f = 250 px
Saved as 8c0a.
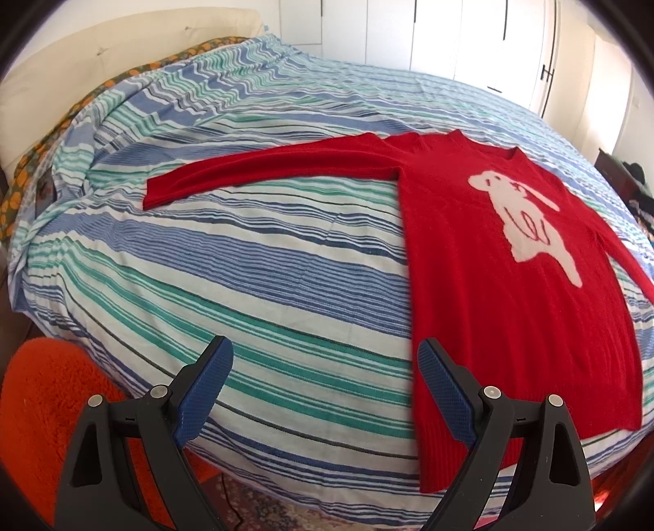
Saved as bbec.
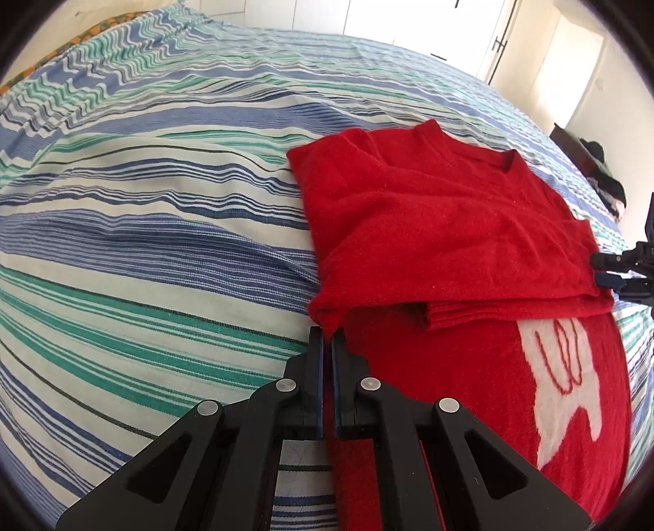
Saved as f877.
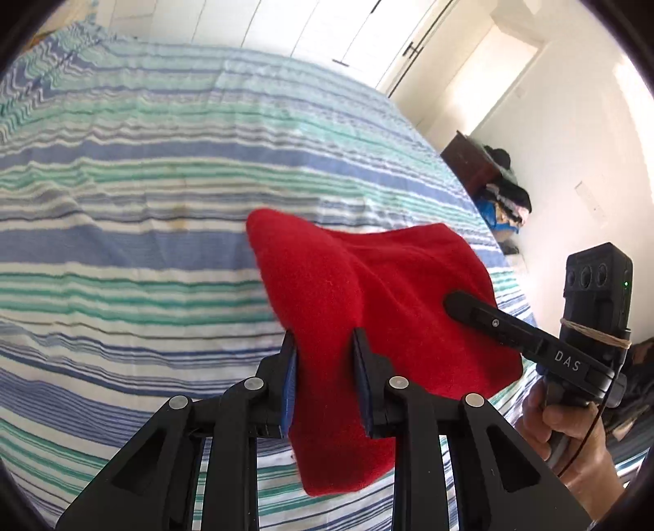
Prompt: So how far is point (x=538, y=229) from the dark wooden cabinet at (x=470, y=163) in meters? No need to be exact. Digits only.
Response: 0.72

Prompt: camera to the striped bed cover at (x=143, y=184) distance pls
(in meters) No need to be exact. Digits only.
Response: 0.27

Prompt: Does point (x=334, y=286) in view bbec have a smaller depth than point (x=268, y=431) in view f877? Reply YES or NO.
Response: NO

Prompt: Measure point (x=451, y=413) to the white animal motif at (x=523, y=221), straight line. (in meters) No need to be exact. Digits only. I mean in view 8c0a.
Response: 0.27

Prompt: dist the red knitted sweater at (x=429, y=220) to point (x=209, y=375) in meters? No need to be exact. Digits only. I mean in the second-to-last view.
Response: 0.14

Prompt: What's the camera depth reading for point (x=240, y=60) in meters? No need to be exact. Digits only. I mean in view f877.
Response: 0.70

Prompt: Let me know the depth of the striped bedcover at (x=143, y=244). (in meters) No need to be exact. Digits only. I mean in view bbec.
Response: 0.12

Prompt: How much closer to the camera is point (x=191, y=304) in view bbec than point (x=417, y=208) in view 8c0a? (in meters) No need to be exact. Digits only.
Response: 0.13

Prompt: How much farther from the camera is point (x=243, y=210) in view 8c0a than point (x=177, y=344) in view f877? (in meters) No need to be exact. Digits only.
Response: 0.05

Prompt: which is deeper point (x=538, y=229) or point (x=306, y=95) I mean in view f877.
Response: point (x=538, y=229)

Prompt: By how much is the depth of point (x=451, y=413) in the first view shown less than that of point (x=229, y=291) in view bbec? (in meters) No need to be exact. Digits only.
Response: 0.04

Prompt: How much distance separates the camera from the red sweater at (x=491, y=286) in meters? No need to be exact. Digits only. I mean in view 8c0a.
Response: 0.17

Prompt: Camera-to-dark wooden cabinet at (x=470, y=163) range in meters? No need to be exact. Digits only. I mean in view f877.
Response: 1.49

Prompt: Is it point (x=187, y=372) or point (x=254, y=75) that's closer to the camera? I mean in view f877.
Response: point (x=187, y=372)

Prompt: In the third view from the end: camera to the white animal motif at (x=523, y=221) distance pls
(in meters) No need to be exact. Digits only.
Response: 0.23

